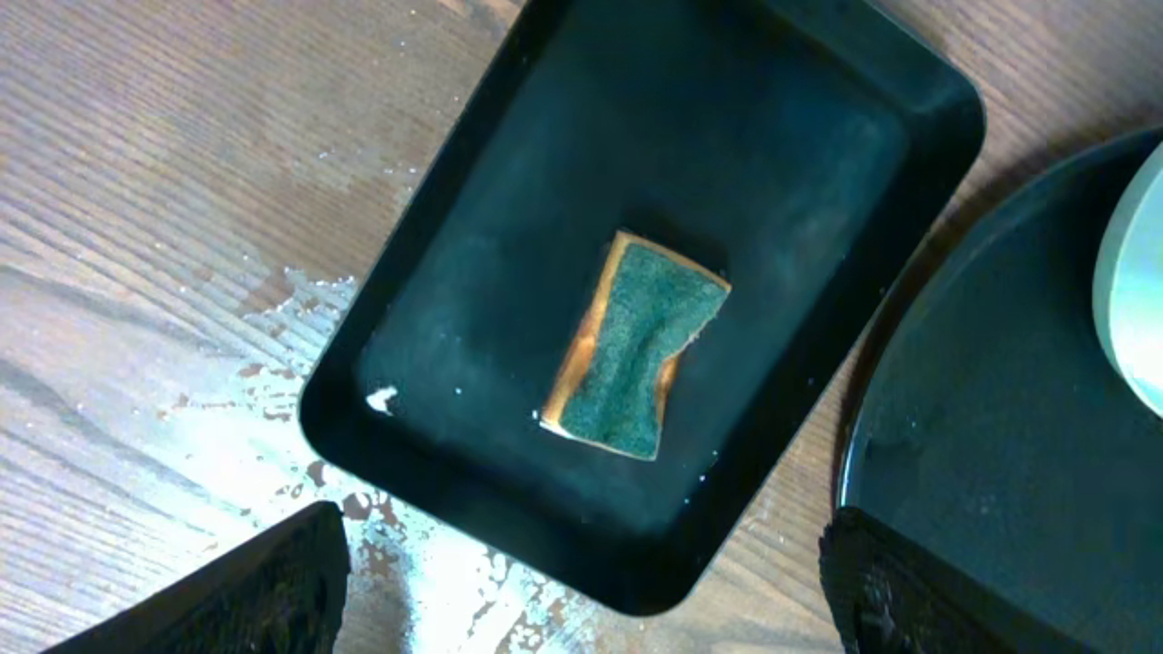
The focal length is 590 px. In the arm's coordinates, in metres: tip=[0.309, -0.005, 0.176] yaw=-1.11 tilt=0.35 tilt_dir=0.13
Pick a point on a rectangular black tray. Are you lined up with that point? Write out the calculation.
Rectangular black tray: pixel (745, 128)
Going straight down, the gripper lands at: (538, 349)
Offset right in the picture ≈ 0.095 m
Offset up in the picture ≈ 0.104 m
Picture right, in the arm's axes = (cos(yaw), sin(yaw)) = (cos(-1.11), sin(-1.11)) = (0.445, -0.896)
Picture up, in the arm's axes = (-sin(yaw), cos(yaw)) = (0.896, 0.445)
Move = offset right × picture right + offset up × picture up = 0.095 × (0.445, -0.896) + 0.104 × (0.896, 0.445) = (0.135, -0.039) m
Target = tip + move = (0.309, -0.005) + (0.135, -0.039) = (0.444, -0.044) m
Length of the move = √(0.135² + (-0.039)²) = 0.141 m
Lined up (within 0.02 m)? 0.141 ≥ 0.02, so no
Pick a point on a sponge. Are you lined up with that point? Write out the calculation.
Sponge: pixel (660, 297)
Going straight down, the gripper lands at: (538, 349)
Offset right in the picture ≈ 0.050 m
Offset up in the picture ≈ 0.027 m
Picture right, in the arm's axes = (cos(yaw), sin(yaw)) = (cos(-1.11), sin(-1.11)) = (0.445, -0.896)
Picture up, in the arm's axes = (-sin(yaw), cos(yaw)) = (0.896, 0.445)
Move = offset right × picture right + offset up × picture up = 0.050 × (0.445, -0.896) + 0.027 × (0.896, 0.445) = (0.046, -0.033) m
Target = tip + move = (0.309, -0.005) + (0.046, -0.033) = (0.355, -0.038) m
Length of the move = √(0.046² + (-0.033)²) = 0.057 m
Lined up (within 0.02 m)? 0.057 ≥ 0.02, so no
